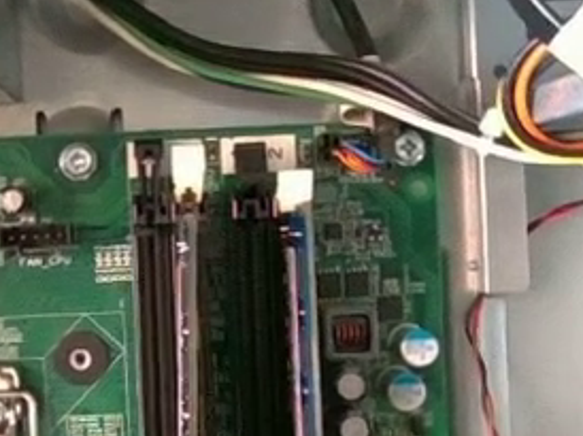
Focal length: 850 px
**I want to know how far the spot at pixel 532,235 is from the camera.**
Its depth is about 215 mm.

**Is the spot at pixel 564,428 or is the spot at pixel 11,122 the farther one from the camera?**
The spot at pixel 564,428 is the more distant one.

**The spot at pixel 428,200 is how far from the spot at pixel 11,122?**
Straight line: 97 mm.

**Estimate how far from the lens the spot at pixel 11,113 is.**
Its depth is about 190 mm.

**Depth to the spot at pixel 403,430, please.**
Close to 189 mm.

